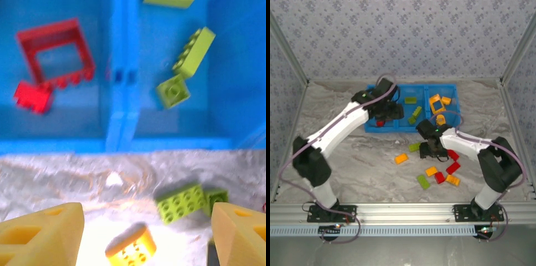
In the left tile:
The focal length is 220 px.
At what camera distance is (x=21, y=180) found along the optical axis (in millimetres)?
260

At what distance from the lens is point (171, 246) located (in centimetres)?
29.9

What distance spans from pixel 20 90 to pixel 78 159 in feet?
0.33

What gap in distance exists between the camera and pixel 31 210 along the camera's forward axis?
0.859 feet

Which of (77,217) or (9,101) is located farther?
(9,101)

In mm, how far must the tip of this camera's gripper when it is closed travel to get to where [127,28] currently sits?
142

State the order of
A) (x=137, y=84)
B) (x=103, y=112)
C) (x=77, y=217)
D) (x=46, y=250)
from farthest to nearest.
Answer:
(x=103, y=112) > (x=137, y=84) > (x=77, y=217) > (x=46, y=250)

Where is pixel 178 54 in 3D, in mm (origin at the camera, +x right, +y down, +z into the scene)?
(63, -109, 296)

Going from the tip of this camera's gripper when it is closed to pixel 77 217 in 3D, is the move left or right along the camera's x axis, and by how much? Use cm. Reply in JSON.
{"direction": "left", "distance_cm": 2.8}

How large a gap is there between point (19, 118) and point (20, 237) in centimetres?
21.1

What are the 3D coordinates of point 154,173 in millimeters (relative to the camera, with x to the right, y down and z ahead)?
(30, 54, 294)

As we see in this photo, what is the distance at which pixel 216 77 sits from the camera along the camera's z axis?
0.946 feet

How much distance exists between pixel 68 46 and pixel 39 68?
1.70 inches

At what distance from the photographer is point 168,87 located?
27.7 centimetres

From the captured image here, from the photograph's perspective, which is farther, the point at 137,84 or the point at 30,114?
the point at 30,114

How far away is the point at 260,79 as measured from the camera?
0.21m

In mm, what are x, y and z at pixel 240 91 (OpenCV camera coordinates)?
(124, -48, 244)

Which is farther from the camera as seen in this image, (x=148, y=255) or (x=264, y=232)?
(x=148, y=255)

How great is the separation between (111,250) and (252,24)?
0.32 metres

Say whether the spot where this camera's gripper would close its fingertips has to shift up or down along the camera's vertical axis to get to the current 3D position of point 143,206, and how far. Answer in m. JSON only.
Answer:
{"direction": "down", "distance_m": 0.062}

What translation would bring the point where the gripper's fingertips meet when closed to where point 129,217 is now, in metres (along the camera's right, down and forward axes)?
(-0.011, 0.076, 0.194)

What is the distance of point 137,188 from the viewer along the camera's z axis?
11.37 inches

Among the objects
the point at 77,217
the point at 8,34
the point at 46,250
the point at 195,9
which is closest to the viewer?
the point at 46,250

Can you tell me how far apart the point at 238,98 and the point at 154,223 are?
7.67 inches

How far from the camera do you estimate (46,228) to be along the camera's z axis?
69 millimetres

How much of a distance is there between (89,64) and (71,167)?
125 mm

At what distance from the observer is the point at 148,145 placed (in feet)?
0.77
